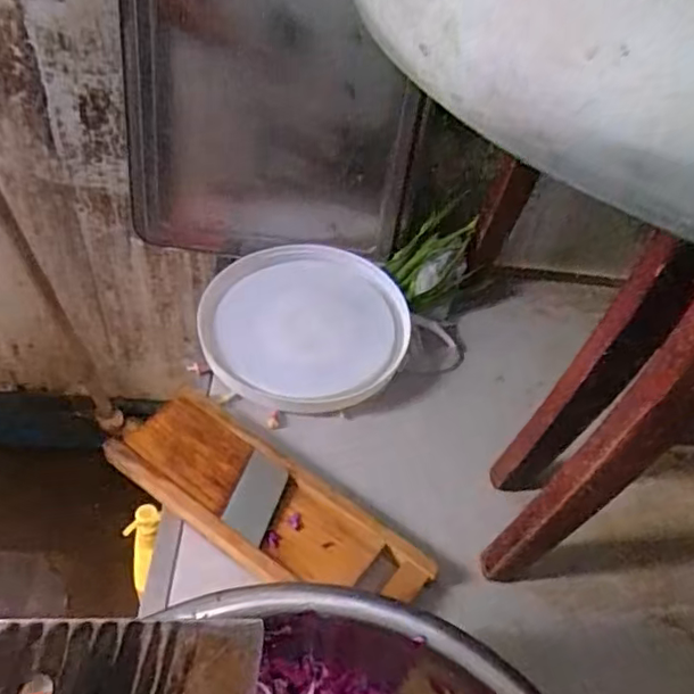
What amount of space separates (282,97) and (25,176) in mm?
337

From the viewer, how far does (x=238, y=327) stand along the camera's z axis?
2.452ft

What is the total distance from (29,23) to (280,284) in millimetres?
378

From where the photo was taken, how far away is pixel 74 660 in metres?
0.184

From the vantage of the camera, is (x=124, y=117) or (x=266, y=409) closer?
(x=266, y=409)

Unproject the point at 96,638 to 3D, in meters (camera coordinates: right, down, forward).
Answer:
(-0.072, 0.083, 0.189)

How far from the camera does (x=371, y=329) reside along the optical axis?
72.5 cm

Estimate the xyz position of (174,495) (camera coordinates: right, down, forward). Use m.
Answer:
(-0.150, 0.129, 0.575)

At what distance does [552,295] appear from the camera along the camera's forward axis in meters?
0.887

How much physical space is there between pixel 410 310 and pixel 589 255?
0.931 feet

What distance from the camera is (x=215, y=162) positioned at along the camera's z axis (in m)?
0.840

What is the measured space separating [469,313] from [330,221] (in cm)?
21.4

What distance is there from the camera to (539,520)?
518 mm

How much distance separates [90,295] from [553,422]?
0.693m

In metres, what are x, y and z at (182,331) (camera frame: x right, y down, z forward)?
(-0.255, -0.024, 1.023)

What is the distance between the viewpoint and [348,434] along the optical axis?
0.670m

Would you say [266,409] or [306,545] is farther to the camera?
[266,409]

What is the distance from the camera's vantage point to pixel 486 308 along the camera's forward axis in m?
0.832

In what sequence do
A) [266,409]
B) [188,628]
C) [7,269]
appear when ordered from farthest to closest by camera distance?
[7,269], [266,409], [188,628]

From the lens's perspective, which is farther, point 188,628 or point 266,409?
point 266,409

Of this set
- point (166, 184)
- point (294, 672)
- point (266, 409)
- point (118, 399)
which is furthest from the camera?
point (118, 399)

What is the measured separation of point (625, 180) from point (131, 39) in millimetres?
647

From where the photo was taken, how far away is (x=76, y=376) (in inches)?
42.60
